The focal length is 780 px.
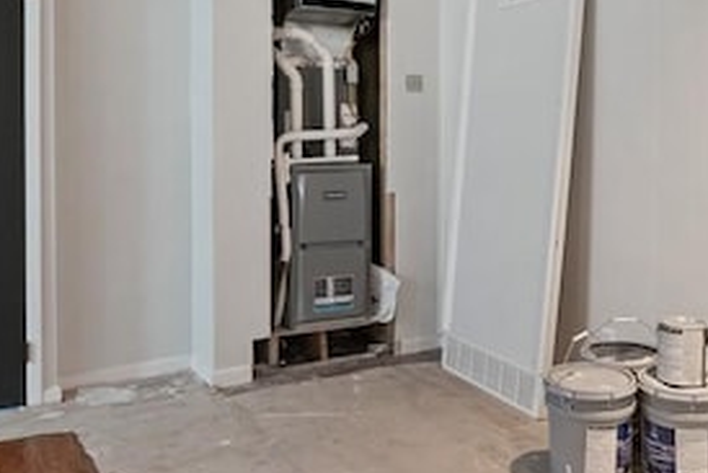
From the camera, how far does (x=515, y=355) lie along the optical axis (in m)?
3.52

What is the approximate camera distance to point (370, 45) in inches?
170

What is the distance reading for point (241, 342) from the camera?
396cm

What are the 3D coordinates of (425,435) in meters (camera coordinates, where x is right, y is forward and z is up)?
(0.30, 3.18, -0.79)

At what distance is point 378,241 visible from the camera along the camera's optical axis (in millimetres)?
4399

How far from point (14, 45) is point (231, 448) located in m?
1.97

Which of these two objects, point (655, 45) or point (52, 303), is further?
point (52, 303)

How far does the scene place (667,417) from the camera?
2.49m

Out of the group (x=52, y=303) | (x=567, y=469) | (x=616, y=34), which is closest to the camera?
(x=567, y=469)

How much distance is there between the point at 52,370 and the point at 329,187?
1.53 metres

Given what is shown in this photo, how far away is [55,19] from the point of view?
370cm

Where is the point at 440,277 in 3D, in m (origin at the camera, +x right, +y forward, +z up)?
(0.51, 4.50, -0.23)

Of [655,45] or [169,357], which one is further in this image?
[169,357]

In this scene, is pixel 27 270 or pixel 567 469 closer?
pixel 567 469

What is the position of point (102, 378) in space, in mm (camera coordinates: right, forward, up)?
(-1200, 4003, -673)

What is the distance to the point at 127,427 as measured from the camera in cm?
338

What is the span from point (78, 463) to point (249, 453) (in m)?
0.61

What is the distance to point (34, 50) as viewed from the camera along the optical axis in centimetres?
354

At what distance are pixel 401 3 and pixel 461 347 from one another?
190 centimetres

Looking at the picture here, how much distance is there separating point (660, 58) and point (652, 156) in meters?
0.39

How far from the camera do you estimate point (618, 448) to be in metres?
2.53

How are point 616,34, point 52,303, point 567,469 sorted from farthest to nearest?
point 52,303 > point 616,34 > point 567,469

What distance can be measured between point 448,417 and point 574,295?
0.79 m
